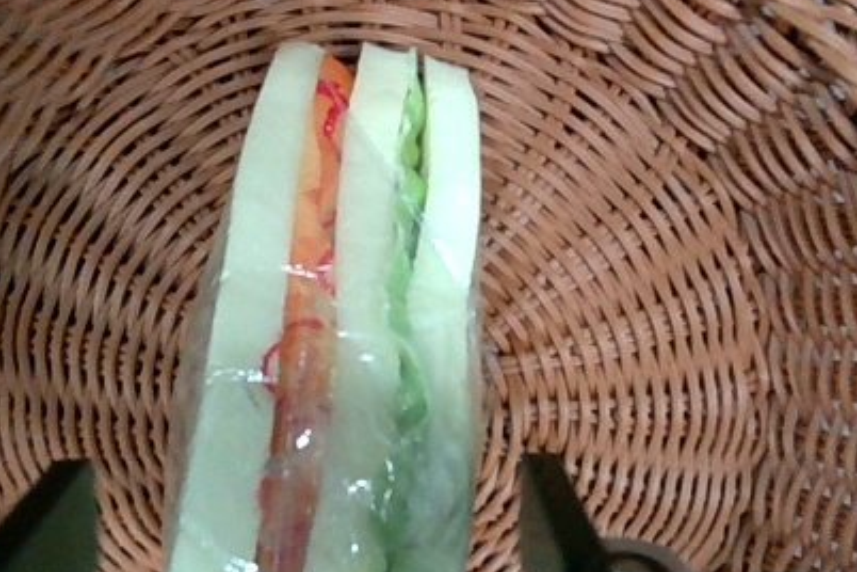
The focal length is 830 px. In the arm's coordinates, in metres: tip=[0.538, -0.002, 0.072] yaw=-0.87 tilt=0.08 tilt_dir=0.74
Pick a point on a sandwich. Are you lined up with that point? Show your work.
Sandwich: pixel (344, 376)
Where the gripper would land: (362, 480)
Offset right in the image: about -0.001 m
Offset up in the image: about 0.027 m
Image right, in the arm's axes = (cos(yaw), sin(yaw)) = (cos(-0.87), sin(-0.87)) = (0.645, -0.764)
Image up, in the arm's axes = (-sin(yaw), cos(yaw)) = (0.764, 0.645)
Move = offset right * image right + offset up * image up = -0.001 * (0.645, -0.764) + 0.027 * (0.764, 0.645) = (0.020, 0.018) m
Target = tip + move = (0.538, -0.002) + (0.020, 0.018) = (0.558, 0.016) m
Length of the move = sqrt(0.020^2 + 0.018^2) = 0.027 m
Lined up (within 0.02 m)? 0.027 >= 0.02, so no
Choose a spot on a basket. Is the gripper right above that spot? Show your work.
Basket: pixel (715, 227)
Where the gripper would land: (362, 480)
Offset right in the image: about 0.088 m
Offset up in the image: about 0.044 m
Image right, in the arm's axes = (cos(yaw), sin(yaw)) = (cos(-0.87), sin(-0.87)) = (0.645, -0.764)
Image up, in the arm's axes = (-sin(yaw), cos(yaw)) = (0.764, 0.645)
Move = offset right * image right + offset up * image up = 0.088 * (0.645, -0.764) + 0.044 * (0.764, 0.645) = (0.090, -0.039) m
Target = tip + move = (0.538, -0.002) + (0.090, -0.039) = (0.628, -0.041) m
Length of the move = sqrt(0.090^2 + (-0.039)^2) = 0.098 m
Lined up (within 0.02 m)? 0.098 >= 0.02, so no
